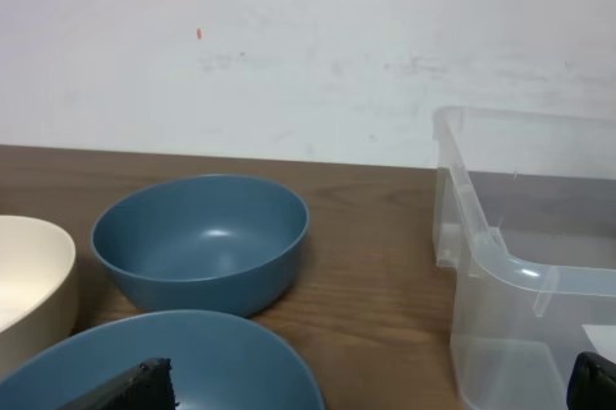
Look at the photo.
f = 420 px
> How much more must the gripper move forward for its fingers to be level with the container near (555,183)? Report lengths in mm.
348 mm
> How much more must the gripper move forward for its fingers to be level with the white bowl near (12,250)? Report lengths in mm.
220 mm
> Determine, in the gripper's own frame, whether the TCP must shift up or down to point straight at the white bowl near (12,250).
down
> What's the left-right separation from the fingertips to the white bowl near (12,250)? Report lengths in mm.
left by 285 mm
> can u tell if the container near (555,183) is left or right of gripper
right
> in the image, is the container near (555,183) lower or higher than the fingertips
higher
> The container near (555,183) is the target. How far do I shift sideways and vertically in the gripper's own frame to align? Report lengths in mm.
right by 204 mm, down by 76 mm
